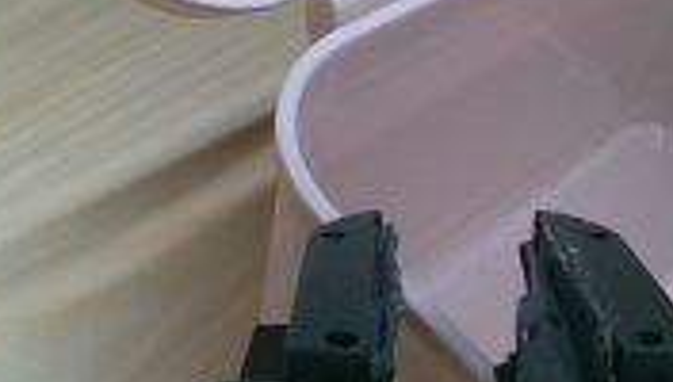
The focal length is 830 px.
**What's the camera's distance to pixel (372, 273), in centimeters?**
Its depth is about 8.8 centimeters.

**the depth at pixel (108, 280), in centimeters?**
24.2 centimeters from the camera.

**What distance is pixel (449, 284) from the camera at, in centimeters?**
I'd say 25.9 centimeters.

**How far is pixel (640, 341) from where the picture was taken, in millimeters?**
The depth is 76 millimeters.

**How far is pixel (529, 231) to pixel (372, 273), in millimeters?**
197 millimeters

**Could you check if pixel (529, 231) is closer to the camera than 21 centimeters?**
No

